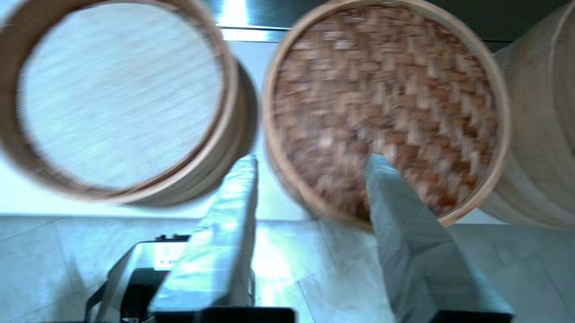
From the look of it, the spot at <476, 102> is 318 mm from the camera.
The distance of the spot at <476, 102> from the spot at <318, 196> is about 205 mm.
Along the camera's viewing axis, the spot at <494, 267> is 1325 mm out.
The spot at <64, 268> is farther from the camera than the spot at <298, 112> by 908 mm.
